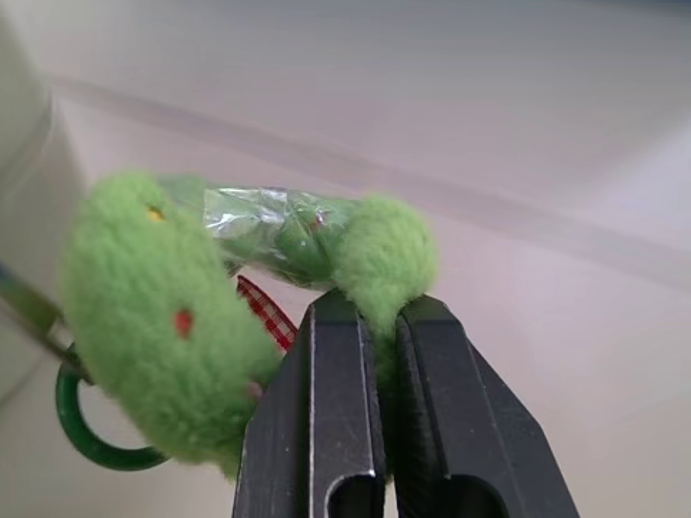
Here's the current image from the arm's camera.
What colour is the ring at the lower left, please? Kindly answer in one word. Green
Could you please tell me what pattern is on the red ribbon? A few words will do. Red and white checks
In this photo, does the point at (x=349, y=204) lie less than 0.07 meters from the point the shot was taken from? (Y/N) N.
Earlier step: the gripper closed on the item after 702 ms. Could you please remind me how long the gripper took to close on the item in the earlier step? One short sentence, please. The gripper closed on the item after 702 ms.
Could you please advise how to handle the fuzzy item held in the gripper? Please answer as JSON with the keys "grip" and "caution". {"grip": "gentle but secure", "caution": "move slowly so the attached parts do not snag or tear"}
